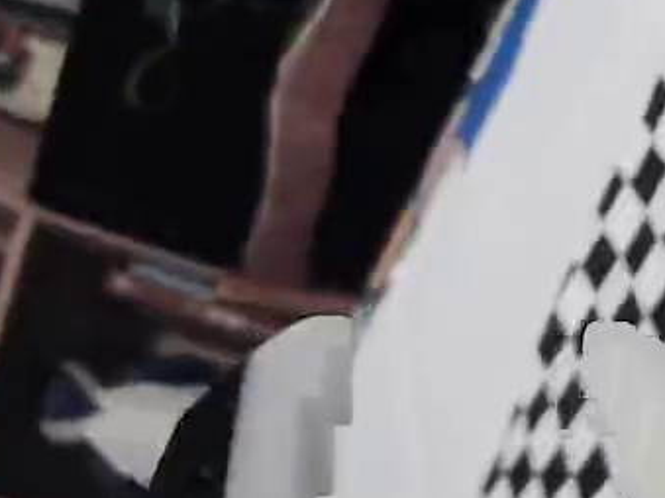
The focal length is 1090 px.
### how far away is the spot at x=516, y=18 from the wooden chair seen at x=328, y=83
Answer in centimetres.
approx. 30.9 centimetres

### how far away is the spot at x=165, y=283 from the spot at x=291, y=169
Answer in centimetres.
approx. 58.2 centimetres

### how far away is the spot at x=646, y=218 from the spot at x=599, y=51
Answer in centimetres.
approx. 12.1 centimetres

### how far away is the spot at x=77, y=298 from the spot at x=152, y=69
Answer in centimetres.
approx. 62.0 centimetres

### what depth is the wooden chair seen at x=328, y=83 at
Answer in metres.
approx. 0.909 metres

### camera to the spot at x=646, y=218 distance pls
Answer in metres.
approx. 0.395 metres

